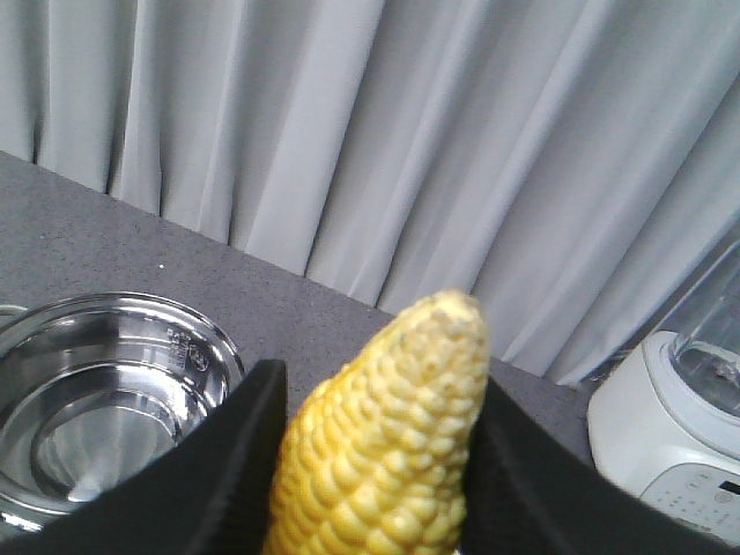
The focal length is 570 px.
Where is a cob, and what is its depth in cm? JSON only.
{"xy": [368, 482], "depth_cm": 9.1}
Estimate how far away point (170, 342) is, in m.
0.601
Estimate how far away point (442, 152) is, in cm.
75.7
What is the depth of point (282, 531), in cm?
9.7
